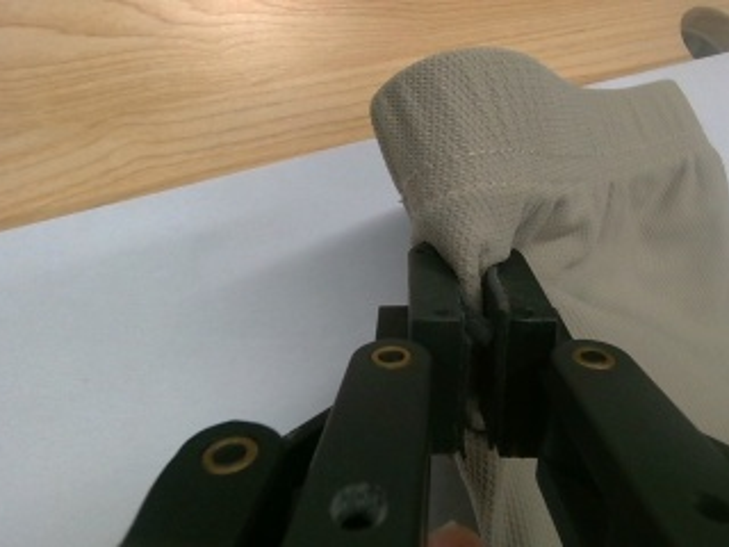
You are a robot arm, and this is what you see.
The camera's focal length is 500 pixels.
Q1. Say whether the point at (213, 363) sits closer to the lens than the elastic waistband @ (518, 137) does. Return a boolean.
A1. False

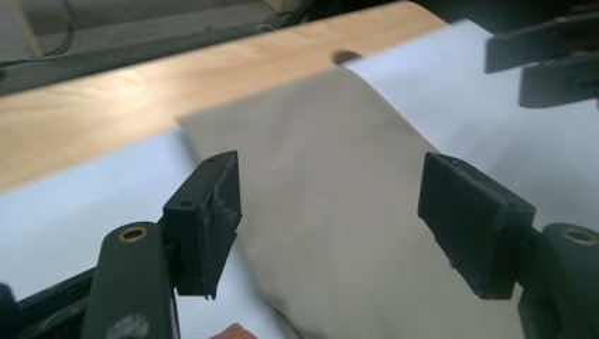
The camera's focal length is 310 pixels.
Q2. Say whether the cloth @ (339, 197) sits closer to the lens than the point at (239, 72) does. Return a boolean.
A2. True

